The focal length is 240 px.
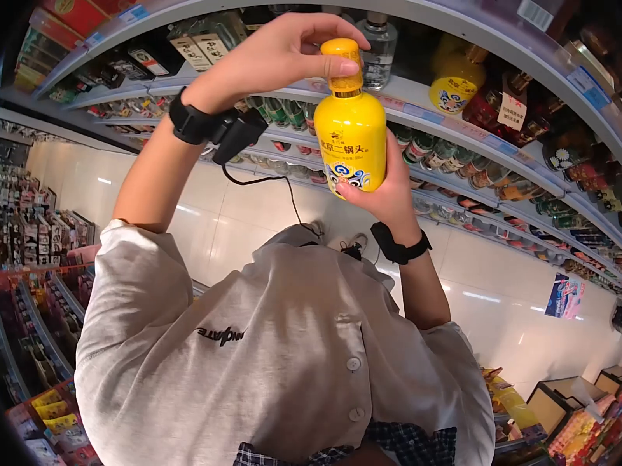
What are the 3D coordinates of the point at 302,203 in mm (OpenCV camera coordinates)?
(-55, -185, 1481)

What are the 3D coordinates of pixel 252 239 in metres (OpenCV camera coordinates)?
(-0.414, 0.042, 1.655)

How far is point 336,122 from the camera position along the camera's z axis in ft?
0.786

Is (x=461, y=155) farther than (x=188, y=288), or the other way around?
(x=461, y=155)

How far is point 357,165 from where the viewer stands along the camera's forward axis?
0.264m

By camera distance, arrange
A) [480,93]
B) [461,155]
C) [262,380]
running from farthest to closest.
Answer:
[461,155] > [480,93] > [262,380]

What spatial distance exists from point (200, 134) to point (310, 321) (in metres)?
0.203

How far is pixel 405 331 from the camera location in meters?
0.253

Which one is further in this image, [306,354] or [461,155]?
[461,155]

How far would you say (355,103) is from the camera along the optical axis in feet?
0.741

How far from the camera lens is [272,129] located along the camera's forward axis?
80.5 centimetres

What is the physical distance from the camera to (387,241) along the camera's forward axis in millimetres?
372

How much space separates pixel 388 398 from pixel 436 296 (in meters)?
0.255

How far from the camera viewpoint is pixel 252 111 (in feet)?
0.690

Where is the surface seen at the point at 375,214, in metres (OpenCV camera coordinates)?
(0.084, -0.025, 0.305)

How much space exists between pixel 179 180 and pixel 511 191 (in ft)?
3.014

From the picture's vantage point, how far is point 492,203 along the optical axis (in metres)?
0.701

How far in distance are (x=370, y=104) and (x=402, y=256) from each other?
22.8 cm

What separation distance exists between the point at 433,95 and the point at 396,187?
0.261 m

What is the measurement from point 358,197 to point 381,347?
179 millimetres

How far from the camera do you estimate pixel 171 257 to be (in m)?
0.251

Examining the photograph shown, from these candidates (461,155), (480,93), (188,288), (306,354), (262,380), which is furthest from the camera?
(461,155)
